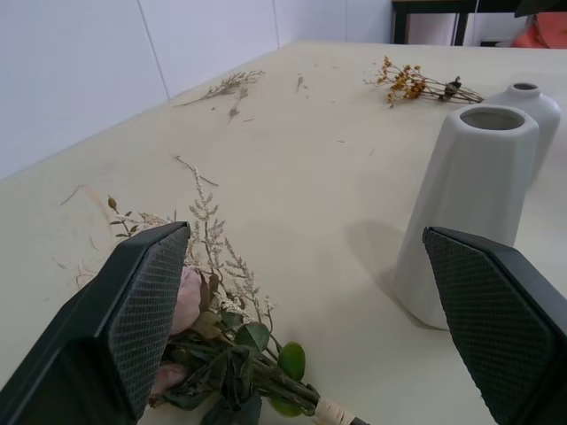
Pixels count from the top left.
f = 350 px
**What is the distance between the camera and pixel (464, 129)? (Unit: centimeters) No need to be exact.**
about 17 centimeters

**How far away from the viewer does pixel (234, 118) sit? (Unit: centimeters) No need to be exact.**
about 57 centimeters

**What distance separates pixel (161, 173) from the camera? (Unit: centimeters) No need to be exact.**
about 44 centimeters

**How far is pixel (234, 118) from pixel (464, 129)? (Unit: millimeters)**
about 450 millimeters

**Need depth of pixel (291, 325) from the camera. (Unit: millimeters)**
about 236 millimeters

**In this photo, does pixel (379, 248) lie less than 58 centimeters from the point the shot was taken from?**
yes

